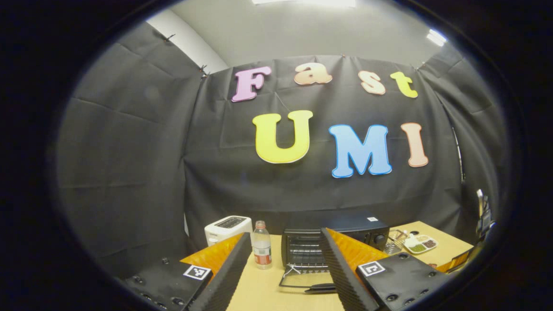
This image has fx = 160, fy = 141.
Give me the depth of the surface at (x=290, y=215). Answer: 752 millimetres
I want to know how far the electric oven located at (x=355, y=231) is from the camera. Answer: 363 millimetres
The surface at (x=195, y=83) is how far from the camera? Answer: 1021 millimetres
Given the white toaster located at (x=228, y=229) and the surface at (x=384, y=97), return the one farther from the camera. Answer: The surface at (x=384, y=97)
What's the camera depth reading for the surface at (x=380, y=111)? Answer: 752 millimetres
Give me the range from the camera to the surface at (x=387, y=155). Answer: 698 millimetres
Measure how far the electric oven located at (x=355, y=231) and the white toaster located at (x=228, y=229) are from each other. Answer: 444 millimetres
Give the depth of the surface at (x=173, y=153) relative to the camera. Answer: 785 millimetres
